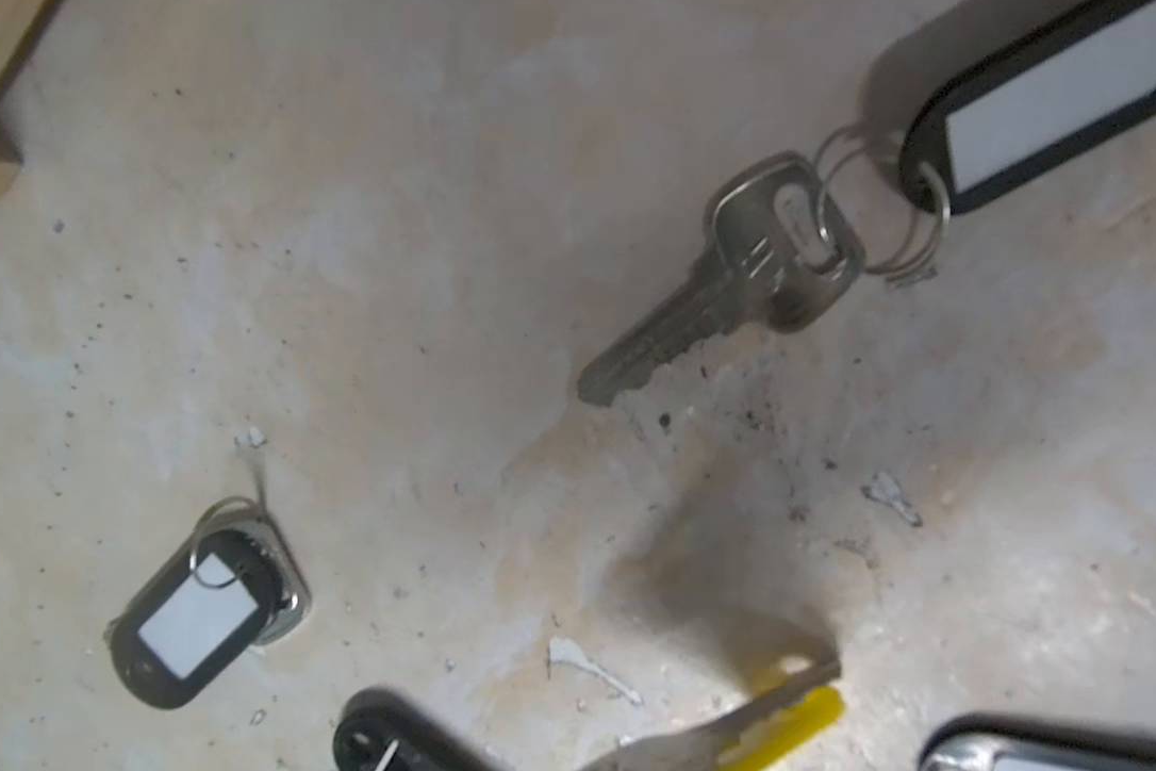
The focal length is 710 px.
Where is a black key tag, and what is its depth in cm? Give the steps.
Location: (1146, 39)
Opposite edges: (1053, 21), (1118, 133)
Span in the image = √((1118 - 1053)² + (133 - 21)²) = 129 px
Actual span ≈ 1.9 cm
Depth = focal length · actual span / span in the image = 710 · 1.9 / 129 = 10.5 cm
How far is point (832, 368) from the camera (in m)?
0.122
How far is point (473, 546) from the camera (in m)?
0.142
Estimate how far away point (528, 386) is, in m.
0.133
